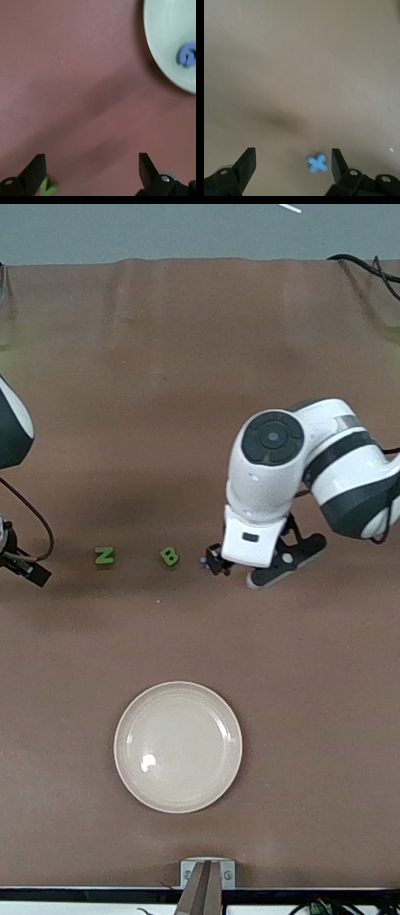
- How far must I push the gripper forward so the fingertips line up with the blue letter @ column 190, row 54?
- Approximately 5.4 cm.
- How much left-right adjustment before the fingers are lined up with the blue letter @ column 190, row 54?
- Right: 12.6 cm.
